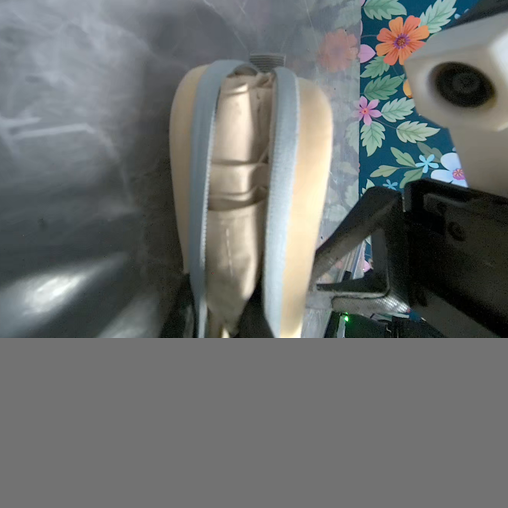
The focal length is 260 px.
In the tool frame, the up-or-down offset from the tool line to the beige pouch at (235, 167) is 4.9 centimetres up.
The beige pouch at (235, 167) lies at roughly 7.5 centimetres from the camera.
